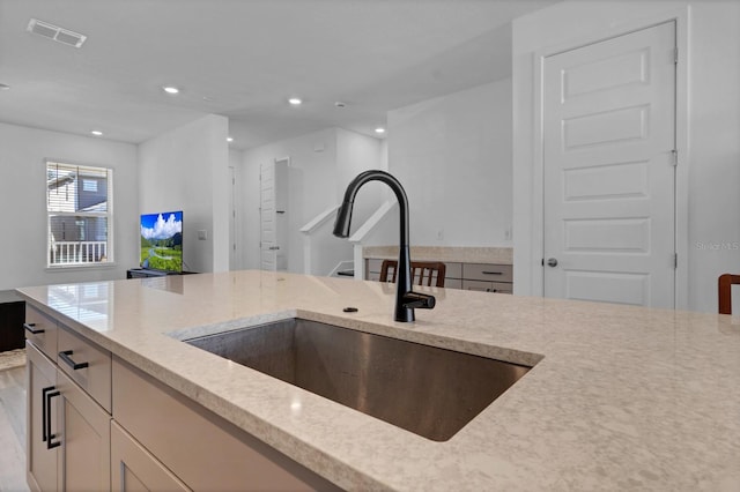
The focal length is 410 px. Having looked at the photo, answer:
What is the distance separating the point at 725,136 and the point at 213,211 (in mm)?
4740

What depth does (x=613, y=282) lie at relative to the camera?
251 cm

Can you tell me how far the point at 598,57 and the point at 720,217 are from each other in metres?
1.17

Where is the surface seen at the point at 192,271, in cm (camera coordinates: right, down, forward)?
(-241, 35, 554)

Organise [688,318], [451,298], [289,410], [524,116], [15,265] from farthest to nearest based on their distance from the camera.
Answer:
[15,265], [524,116], [451,298], [688,318], [289,410]

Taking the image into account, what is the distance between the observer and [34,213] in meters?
5.56

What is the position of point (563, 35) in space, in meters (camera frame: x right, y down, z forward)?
(1.27, -1.38, 2.66)

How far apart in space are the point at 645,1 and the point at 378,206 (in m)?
4.16

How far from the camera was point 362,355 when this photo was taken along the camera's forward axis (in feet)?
3.24

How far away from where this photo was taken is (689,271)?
2254 mm

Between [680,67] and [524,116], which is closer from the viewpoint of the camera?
[680,67]

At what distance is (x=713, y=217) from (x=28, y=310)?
127 inches

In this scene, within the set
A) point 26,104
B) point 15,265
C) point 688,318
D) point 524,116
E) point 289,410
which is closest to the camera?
point 289,410

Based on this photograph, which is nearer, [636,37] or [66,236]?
[636,37]

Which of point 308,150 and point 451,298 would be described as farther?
point 308,150

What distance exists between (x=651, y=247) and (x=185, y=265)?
5228 millimetres

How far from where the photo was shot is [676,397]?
1.72 ft

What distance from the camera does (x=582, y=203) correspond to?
261cm

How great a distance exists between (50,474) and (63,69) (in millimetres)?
3703

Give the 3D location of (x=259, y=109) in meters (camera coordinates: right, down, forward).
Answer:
(-1.32, -1.64, 4.88)

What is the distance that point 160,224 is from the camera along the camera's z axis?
18.2 ft

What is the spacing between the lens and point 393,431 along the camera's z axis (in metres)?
0.44

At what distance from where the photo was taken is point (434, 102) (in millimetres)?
4551
